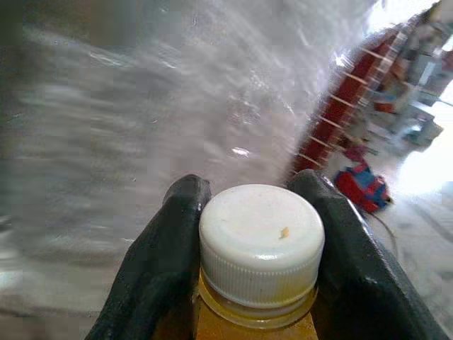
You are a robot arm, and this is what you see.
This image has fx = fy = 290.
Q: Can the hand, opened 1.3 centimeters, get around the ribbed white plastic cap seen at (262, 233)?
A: no
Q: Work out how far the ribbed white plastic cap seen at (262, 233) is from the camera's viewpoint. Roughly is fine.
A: around 6 centimeters
